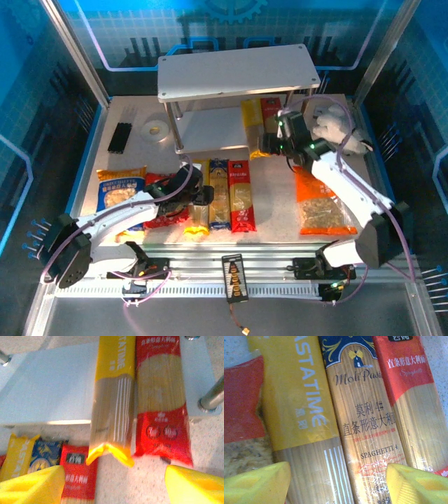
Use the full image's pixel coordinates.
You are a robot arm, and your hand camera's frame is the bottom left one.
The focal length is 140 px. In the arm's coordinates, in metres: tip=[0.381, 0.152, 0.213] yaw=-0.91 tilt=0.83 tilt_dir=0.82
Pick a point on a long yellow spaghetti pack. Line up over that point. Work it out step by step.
Long yellow spaghetti pack: pixel (114, 388)
Going straight down, the gripper lands at: (131, 472)
Gap right in the picture ≈ -0.016 m
Gap up in the picture ≈ 0.136 m
Picture right, in the arm's axes = (cos(yaw), sin(yaw)) = (cos(-0.91), sin(-0.91)) = (0.614, -0.790)
Picture up, in the arm's axes = (-sin(yaw), cos(yaw)) = (0.790, 0.614)
Move = gap right * picture right + gap up * picture up = -0.016 * (0.614, -0.790) + 0.136 * (0.790, 0.614) = (0.098, 0.096) m
Goal = tip + move = (0.381, 0.152) + (0.098, 0.096) = (0.479, 0.248) m
Length of the move = sqrt(0.098^2 + 0.096^2) = 0.137 m
Lined up before the move (within 0.02 m)? 0.137 >= 0.02, so no
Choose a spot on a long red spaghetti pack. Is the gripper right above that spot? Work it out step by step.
Long red spaghetti pack: pixel (161, 395)
Going straight down, the gripper lands at: (131, 472)
Gap right in the picture ≈ 0.060 m
Gap up in the picture ≈ 0.114 m
Picture right, in the arm's axes = (cos(yaw), sin(yaw)) = (cos(-0.91), sin(-0.91)) = (0.614, -0.790)
Picture up, in the arm's axes = (-sin(yaw), cos(yaw)) = (0.790, 0.614)
Move = gap right * picture right + gap up * picture up = 0.060 * (0.614, -0.790) + 0.114 * (0.790, 0.614) = (0.127, 0.023) m
Goal = tip + move = (0.381, 0.152) + (0.127, 0.023) = (0.508, 0.175) m
Length of the move = sqrt(0.127^2 + 0.023^2) = 0.129 m
Lined up (within 0.02 m)? 0.129 >= 0.02, so no
